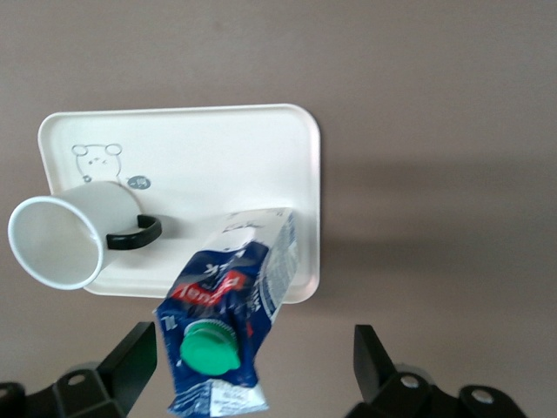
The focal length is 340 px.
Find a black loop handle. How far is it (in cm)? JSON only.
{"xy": [118, 241], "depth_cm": 31.2}
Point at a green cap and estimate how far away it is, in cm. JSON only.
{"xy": [210, 346], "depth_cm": 18.7}
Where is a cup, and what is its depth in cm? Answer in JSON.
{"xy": [66, 234], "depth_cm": 36.9}
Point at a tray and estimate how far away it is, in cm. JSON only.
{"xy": [194, 165], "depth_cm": 36.1}
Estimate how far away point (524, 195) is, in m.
0.328
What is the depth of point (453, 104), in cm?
31.1
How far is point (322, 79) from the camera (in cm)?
32.0
